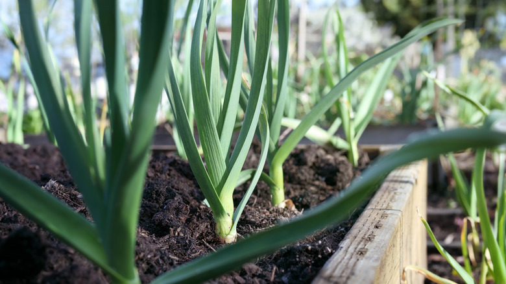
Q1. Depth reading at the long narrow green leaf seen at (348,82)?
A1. 0.751 m

